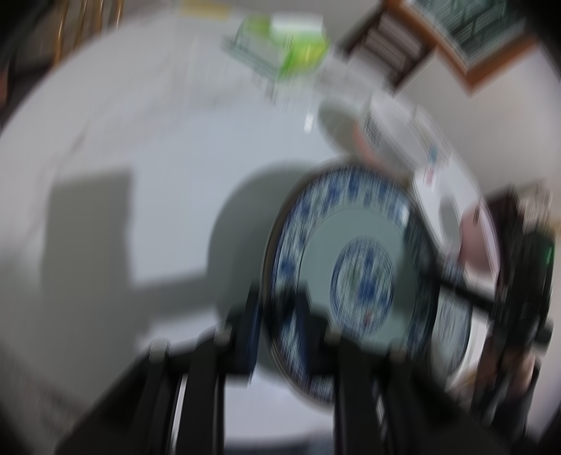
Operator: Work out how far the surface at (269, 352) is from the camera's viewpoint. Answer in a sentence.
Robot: Relative to the camera, the surface at (269, 352) sits at a depth of 145 mm.
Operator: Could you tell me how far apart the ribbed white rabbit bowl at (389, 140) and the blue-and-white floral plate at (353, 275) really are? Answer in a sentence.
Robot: The distance separating the ribbed white rabbit bowl at (389, 140) and the blue-and-white floral plate at (353, 275) is roughly 145 mm.
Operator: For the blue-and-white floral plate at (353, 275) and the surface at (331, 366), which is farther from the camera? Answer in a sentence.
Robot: Of the blue-and-white floral plate at (353, 275) and the surface at (331, 366), the one sitting further away is the blue-and-white floral plate at (353, 275).
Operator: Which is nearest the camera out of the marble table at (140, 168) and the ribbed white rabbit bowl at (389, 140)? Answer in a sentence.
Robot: Between the marble table at (140, 168) and the ribbed white rabbit bowl at (389, 140), the one closer to the camera is the marble table.
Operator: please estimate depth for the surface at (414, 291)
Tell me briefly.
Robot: The depth of the surface at (414, 291) is 185 mm.
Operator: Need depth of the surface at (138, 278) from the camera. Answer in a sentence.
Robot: From the viewpoint of this photo, the surface at (138, 278) is 122 mm away.
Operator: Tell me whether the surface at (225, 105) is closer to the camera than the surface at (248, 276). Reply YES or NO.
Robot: NO
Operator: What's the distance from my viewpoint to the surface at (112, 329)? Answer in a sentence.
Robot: The camera is separated from the surface at (112, 329) by 104 mm.
